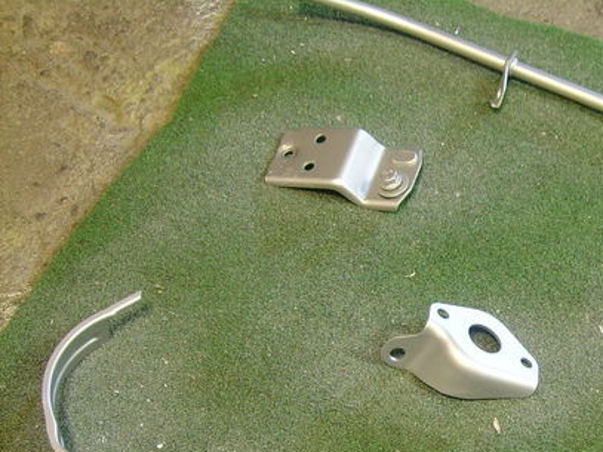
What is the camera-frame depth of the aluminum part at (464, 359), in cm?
107.8
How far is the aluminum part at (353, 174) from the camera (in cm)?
118.1
